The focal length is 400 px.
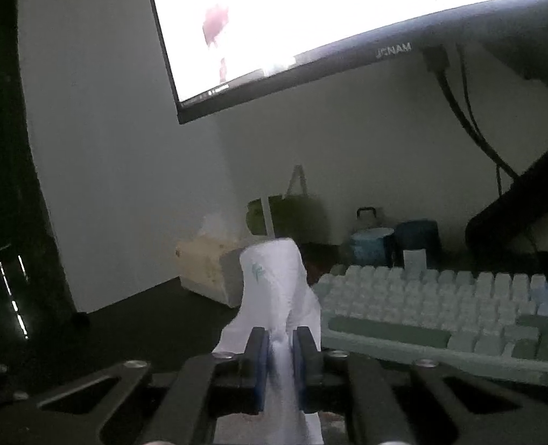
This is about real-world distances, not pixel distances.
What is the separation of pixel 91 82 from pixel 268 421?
4.531ft

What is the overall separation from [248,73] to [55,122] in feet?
3.557

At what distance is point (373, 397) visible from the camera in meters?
0.071

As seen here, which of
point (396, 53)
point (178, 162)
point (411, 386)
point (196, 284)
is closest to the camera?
point (411, 386)

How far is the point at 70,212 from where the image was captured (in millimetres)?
1238

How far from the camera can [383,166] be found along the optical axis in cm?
61.6

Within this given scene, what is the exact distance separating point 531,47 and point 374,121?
28.9cm

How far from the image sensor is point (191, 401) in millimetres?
71

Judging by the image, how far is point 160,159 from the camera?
3.399ft

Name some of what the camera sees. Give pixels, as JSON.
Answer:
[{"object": "white tissue", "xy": [278, 288]}]

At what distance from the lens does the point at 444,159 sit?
1.772 ft

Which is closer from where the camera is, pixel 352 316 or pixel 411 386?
pixel 411 386

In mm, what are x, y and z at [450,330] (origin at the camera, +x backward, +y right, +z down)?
(-305, 147, 89)

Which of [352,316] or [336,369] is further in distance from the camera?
[352,316]

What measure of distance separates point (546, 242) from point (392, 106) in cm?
30.0

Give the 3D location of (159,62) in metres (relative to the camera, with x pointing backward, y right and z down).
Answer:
(-0.939, -0.292, -0.408)

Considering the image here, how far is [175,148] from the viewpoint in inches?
38.68

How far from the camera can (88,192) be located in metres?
1.270
